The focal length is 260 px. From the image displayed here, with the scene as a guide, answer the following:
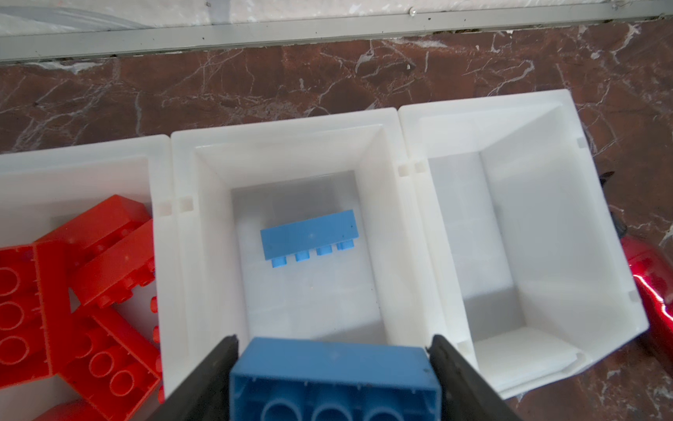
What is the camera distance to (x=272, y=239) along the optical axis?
169 millimetres

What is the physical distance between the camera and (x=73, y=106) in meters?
0.197

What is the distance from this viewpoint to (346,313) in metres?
0.201

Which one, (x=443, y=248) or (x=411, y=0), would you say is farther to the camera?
(x=411, y=0)

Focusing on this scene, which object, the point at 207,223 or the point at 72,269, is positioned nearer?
the point at 207,223

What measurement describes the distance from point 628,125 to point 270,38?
0.379 m

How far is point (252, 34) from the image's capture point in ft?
0.806

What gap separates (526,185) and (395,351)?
0.181 metres

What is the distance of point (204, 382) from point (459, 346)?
0.116m

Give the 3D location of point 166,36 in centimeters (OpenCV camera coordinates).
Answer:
(-15.5, -14.8, 23.3)

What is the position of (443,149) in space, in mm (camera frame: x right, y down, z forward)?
(86, -46, 212)

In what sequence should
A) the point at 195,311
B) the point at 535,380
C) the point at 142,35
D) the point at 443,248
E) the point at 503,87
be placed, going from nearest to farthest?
the point at 195,311, the point at 443,248, the point at 535,380, the point at 142,35, the point at 503,87

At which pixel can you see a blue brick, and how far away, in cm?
[333,387], 7.5 cm

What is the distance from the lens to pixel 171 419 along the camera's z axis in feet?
0.202

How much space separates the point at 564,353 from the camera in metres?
0.182

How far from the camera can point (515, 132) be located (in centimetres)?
20.1

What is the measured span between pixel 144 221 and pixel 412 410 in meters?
0.185

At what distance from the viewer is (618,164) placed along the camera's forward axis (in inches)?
10.54
